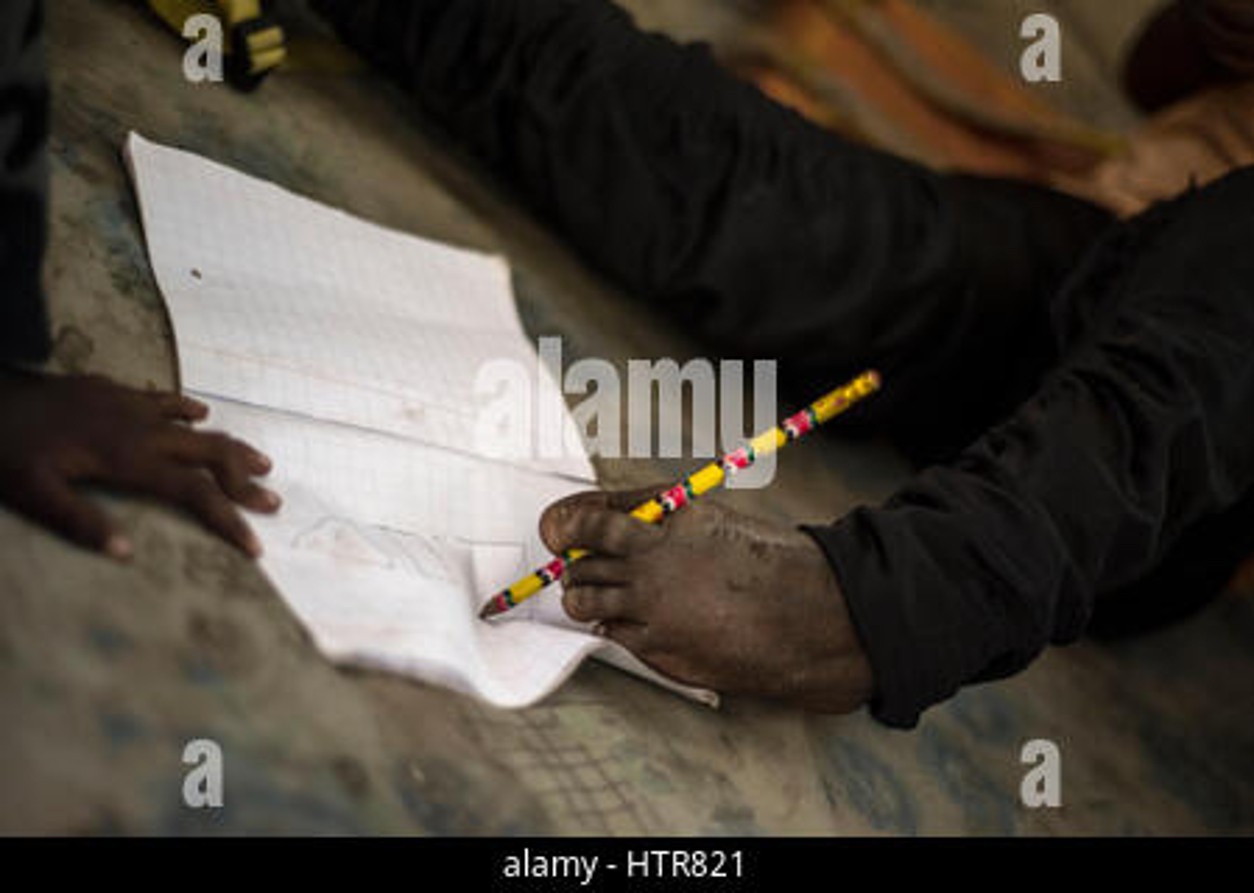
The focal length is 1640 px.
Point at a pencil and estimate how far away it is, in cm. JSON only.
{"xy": [699, 484], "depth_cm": 57.1}
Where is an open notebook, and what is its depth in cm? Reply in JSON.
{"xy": [367, 425], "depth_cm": 57.2}
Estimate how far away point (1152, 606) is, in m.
0.729
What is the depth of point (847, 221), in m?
0.736
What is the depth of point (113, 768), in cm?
43.9
